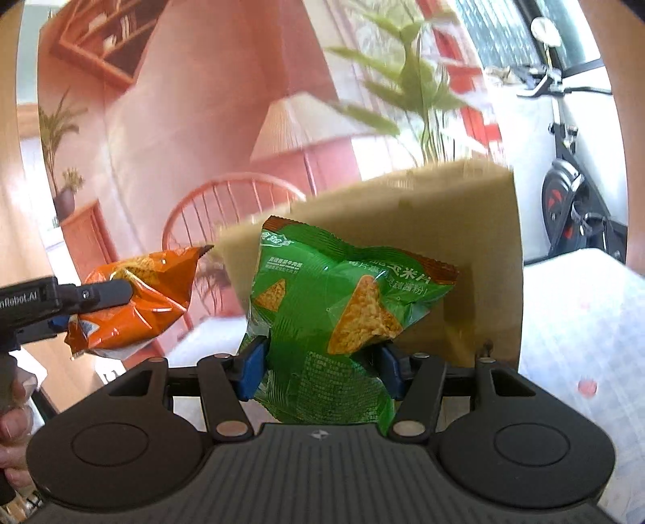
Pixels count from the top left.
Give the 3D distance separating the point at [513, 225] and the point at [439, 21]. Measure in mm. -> 657 millimetres.
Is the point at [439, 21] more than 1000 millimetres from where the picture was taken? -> No.
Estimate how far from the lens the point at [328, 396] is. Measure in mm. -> 112 millimetres.
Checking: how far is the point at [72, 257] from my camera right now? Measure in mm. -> 656 millimetres.
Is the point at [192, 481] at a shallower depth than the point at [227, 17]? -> Yes.
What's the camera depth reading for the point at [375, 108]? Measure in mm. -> 584 millimetres.
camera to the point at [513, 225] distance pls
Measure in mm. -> 200 millimetres.
